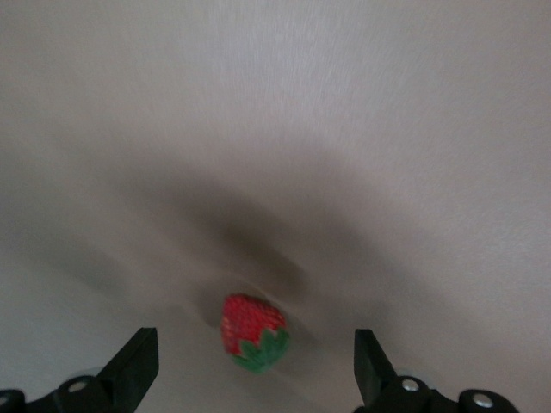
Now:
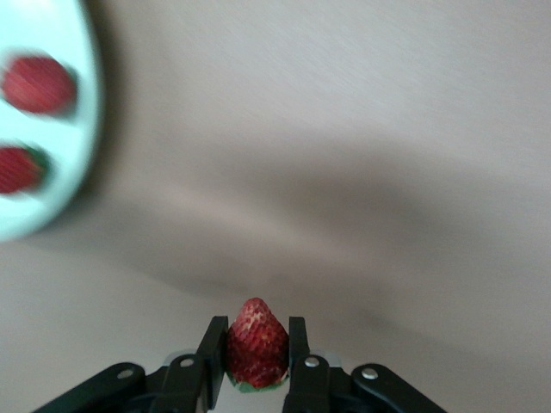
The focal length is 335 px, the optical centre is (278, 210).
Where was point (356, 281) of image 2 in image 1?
[222, 172]
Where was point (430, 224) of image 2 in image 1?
[317, 125]
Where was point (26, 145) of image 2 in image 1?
out of view
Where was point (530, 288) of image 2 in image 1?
[394, 223]
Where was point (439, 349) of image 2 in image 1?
[291, 275]
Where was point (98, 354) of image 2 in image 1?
out of view
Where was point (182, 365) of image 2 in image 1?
on the gripper
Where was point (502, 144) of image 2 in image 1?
[407, 55]
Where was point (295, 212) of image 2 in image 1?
[173, 66]
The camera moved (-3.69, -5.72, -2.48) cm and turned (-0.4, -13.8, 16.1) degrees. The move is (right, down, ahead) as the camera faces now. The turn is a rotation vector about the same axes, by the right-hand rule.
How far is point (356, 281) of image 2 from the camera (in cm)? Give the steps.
In image 1: (222, 172)
Lens distortion: small
With the camera's turn undone = (222, 172) rotated by (0.4, 13.8, -16.1) degrees = (294, 176)
Shift in y = 176 - 281 = -105 px
Pixels from centre = 176 - 210 = -34 px
Depth = (focal length * move down - pixels from centre * move ahead) / shift = (335 * (-5.72) - (-34) * (-2.48)) / (-105) = (-1916.2 - 84.32) / (-105) = -2000.52 / (-105) = 19.1 cm
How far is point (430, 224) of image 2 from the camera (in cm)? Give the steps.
In image 1: (317, 125)
Lens distortion: small
With the camera's turn undone = (317, 125) rotated by (0.4, 13.8, -16.1) degrees = (374, 99)
Shift in y = 99 - 224 = -125 px
Pixels from centre = 99 - 210 = -111 px
Depth = (focal length * move down - pixels from centre * move ahead) / shift = (335 * (-5.72) - (-111) * (-2.48)) / (-125) = (-1916.2 - 275.28) / (-125) = -2191.48 / (-125) = 17.5 cm
